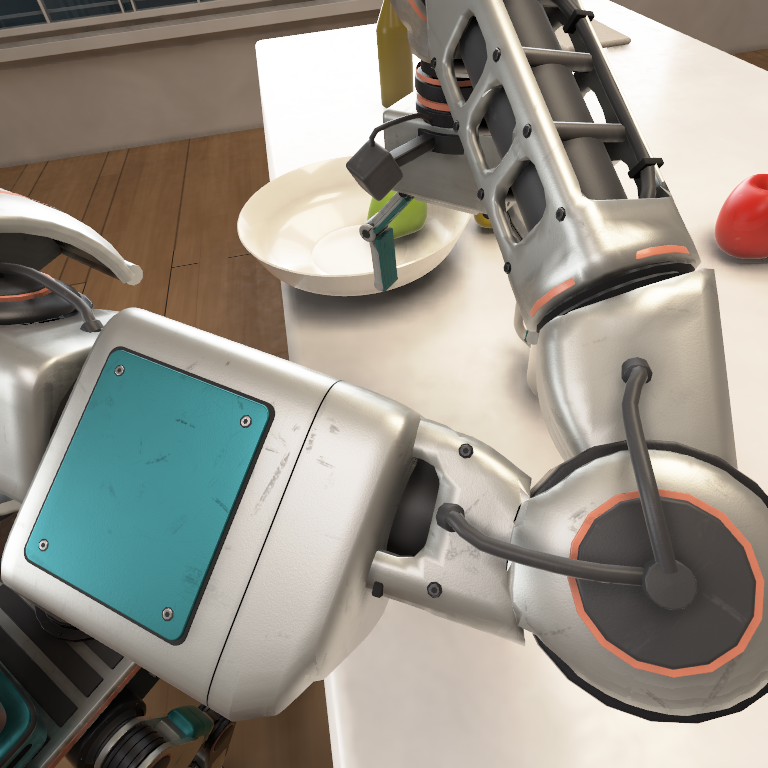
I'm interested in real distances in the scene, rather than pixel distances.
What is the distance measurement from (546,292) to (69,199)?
11.520 ft

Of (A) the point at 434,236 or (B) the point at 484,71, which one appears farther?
(A) the point at 434,236

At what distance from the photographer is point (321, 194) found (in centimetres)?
84.0

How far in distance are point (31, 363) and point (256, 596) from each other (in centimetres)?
15.2

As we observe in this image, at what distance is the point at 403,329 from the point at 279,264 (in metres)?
0.21

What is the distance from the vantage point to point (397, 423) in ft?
0.69

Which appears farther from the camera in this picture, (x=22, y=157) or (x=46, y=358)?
(x=22, y=157)

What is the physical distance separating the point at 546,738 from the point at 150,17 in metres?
3.81

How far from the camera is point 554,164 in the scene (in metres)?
0.23

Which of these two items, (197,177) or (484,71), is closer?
(484,71)

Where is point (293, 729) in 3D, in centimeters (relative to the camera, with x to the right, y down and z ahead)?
(-20.0, 76.2, 116.9)

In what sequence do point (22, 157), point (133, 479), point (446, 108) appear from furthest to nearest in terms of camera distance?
1. point (22, 157)
2. point (446, 108)
3. point (133, 479)

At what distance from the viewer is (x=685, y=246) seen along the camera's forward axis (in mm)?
224

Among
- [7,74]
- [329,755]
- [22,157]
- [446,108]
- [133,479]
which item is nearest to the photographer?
[133,479]

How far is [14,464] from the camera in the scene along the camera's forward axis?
0.873ft

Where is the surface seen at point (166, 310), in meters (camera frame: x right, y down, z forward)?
(-0.921, -0.311, 2.244)

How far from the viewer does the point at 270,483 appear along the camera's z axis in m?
0.21

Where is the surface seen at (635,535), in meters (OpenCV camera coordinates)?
(0.086, 0.052, 0.181)

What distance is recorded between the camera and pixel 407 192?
1.315 ft

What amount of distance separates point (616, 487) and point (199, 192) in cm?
318.9

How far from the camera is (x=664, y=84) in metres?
1.13

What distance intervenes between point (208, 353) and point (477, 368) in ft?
1.35

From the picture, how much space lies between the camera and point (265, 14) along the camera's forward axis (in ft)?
9.70
